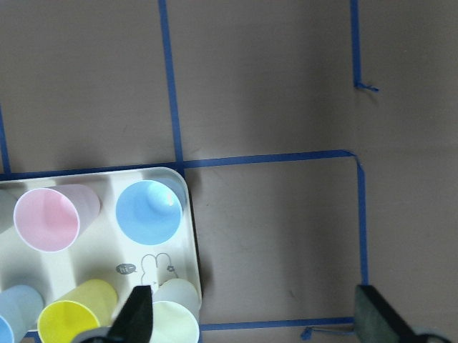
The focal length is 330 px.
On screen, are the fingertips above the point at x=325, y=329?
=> Yes.
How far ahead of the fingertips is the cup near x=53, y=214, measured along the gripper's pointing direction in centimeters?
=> 26.8 cm.
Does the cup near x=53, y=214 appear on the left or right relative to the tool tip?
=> Left.
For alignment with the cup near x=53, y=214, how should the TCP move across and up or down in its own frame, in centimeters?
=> Left 24.6 cm, down 2.8 cm.
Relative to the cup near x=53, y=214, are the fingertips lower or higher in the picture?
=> Lower.
